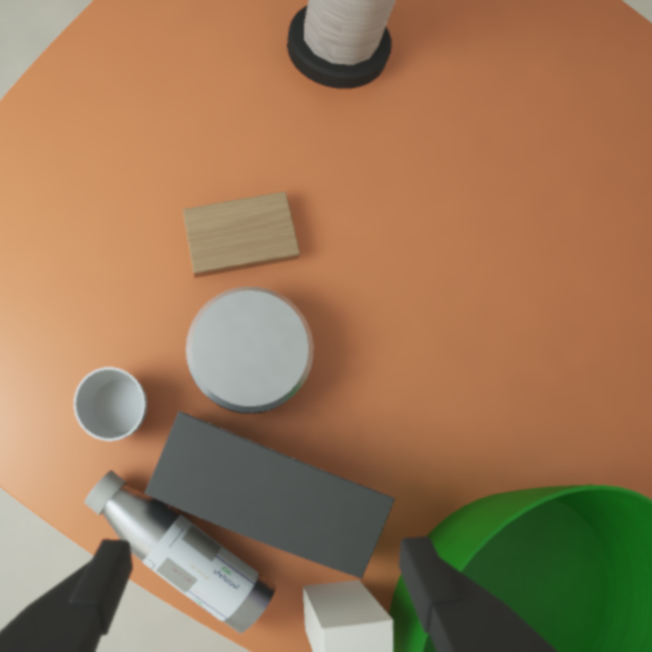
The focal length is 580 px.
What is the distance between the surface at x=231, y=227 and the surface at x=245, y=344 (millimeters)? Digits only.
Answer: 92
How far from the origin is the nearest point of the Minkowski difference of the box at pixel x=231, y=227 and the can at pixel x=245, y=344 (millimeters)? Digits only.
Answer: 20
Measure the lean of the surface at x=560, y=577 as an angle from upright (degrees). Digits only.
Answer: 90
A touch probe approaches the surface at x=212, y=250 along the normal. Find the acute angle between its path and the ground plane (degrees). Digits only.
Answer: 90
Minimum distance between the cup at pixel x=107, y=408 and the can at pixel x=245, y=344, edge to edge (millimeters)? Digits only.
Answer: 34
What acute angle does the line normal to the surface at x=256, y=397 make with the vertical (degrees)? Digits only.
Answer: 0
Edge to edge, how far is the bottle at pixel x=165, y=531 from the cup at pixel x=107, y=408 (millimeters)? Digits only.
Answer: 20
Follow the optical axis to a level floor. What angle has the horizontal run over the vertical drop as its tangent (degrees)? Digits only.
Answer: 13
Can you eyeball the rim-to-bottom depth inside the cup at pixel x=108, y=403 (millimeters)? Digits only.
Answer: 32
